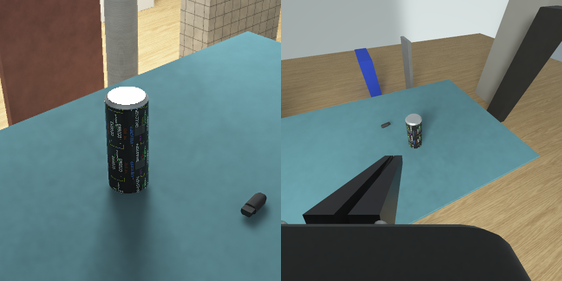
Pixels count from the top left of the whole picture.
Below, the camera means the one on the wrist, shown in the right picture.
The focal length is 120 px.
<question>aligned with the can within 18 mm? (Y/N)</question>
<answer>N</answer>
<question>What's the spacing between the jaw tips and the plug?</question>
<answer>The gap is 435 mm.</answer>
<question>If the end effector travels 110 mm straight along where it's pointed, does it stop short of the can? (Y/N)</question>
<answer>Y</answer>
